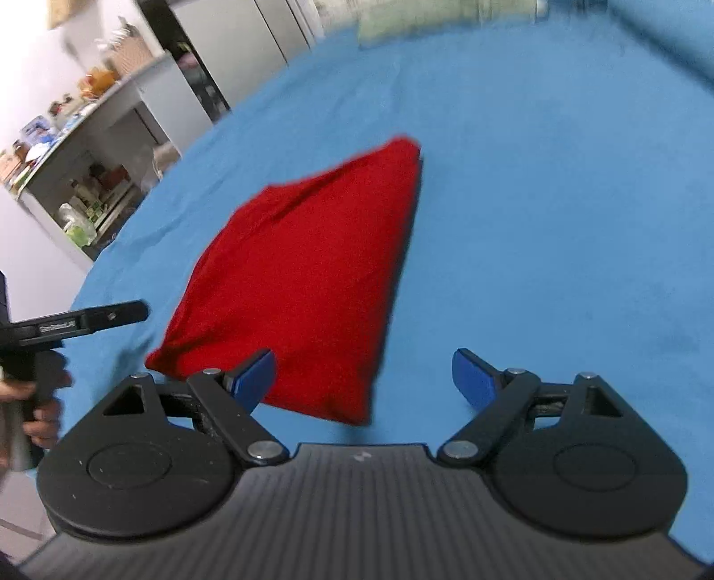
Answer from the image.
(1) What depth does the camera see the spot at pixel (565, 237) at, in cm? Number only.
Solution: 23.7
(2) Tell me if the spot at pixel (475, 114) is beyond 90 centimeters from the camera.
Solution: No.
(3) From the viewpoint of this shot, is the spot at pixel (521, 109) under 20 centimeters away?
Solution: No.
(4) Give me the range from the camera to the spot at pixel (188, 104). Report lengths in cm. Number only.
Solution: 96.9
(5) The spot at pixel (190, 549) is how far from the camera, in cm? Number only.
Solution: 3.4
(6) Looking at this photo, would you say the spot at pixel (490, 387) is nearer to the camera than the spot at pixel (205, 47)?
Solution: Yes.
